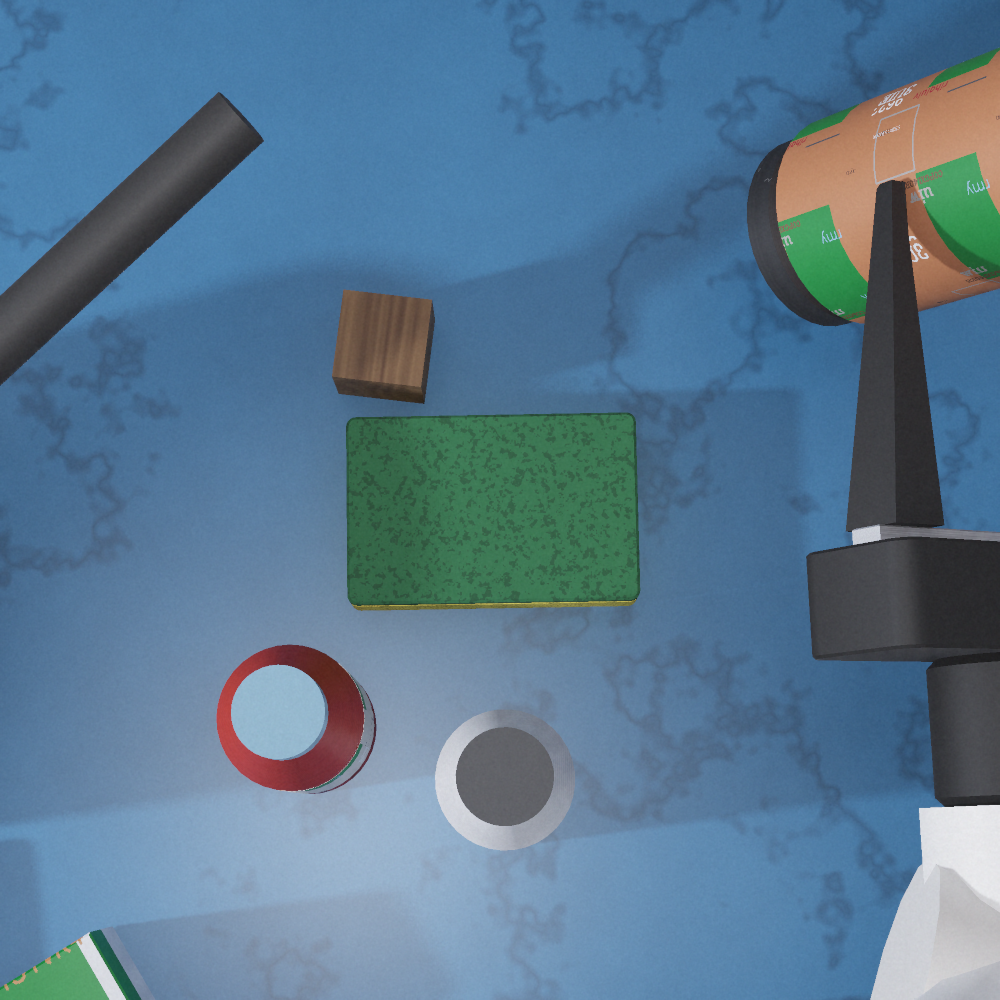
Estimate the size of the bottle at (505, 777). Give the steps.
Actual size ≈ 4.5 cm
Edge pixels: (505, 709), (505, 849)
Size in the image = 849 − 709 = 140 px
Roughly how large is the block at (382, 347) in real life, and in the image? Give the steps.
Actual size ≈ 4.0 cm
Edge pixels: (377, 397), (389, 295)
Size in the image = √((389 − 377)² + (397 − 295)²) = 103 px
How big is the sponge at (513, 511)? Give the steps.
Actual size ≈ 10.6 cm
Edge pixels: (347, 514), (637, 509)
Size in the image = √((637 − 347)² + (514 − 509)²) = 290 px
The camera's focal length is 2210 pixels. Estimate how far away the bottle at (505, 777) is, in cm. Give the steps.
Distance = focal length × actual size ÷ size in the image = 2210 × 4.5 ÷ 140 = 71.0 cm
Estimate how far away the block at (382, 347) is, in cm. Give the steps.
Distance = focal length × actual size ÷ size in the image = 2210 × 4.0 ÷ 103 = 85.8 cm
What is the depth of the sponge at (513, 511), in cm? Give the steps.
Distance = focal length × actual size ÷ size in the image = 2210 × 10.6 ÷ 290 = 80.8 cm
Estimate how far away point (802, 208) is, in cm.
74.1
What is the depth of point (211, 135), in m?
0.73
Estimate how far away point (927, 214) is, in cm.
70.1
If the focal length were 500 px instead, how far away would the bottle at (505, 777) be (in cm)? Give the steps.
Distance = focal length × actual size ÷ size in the image = 500 × 4.5 ÷ 140 = 16.1 cm
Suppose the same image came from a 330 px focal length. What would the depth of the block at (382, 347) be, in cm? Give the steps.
Distance = focal length × actual size ÷ size in the image = 330 × 4.0 ÷ 103 = 12.8 cm
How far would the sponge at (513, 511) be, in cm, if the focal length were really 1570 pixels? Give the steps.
Distance = focal length × actual size ÷ size in the image = 1570 × 10.6 ÷ 290 = 57.4 cm
